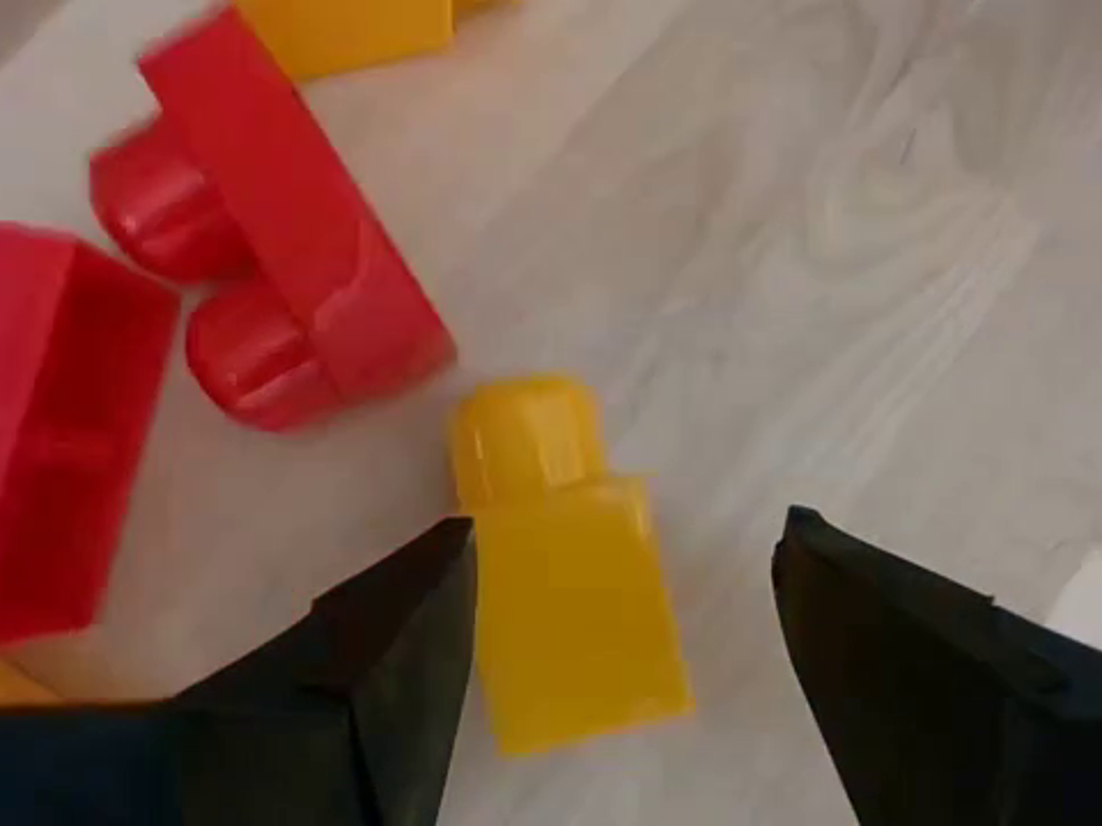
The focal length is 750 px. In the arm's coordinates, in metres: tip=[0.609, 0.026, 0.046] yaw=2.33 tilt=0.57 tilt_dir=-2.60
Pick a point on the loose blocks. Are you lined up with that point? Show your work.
Loose blocks: pixel (549, 563)
Where the gripper would land: (615, 544)
Offset right in the picture ≈ -0.011 m
Offset up in the picture ≈ -0.002 m
Picture right, in the arm's axes = (cos(yaw), sin(yaw)) = (cos(2.33), sin(2.33)) = (-0.688, 0.725)
Picture up, in the arm's axes = (-sin(yaw), cos(yaw)) = (-0.725, -0.688)
Move = offset right × picture right + offset up × picture up = -0.011 × (-0.688, 0.725) + (-0.002) × (-0.725, -0.688) = (0.009, -0.007) m
Target = tip + move = (0.609, 0.026) + (0.009, -0.007) = (0.618, 0.019) m
Length of the move = √(0.009² + (-0.007)²) = 0.011 m
Lined up (within 0.02 m)? 0.011 < 0.02, so yes
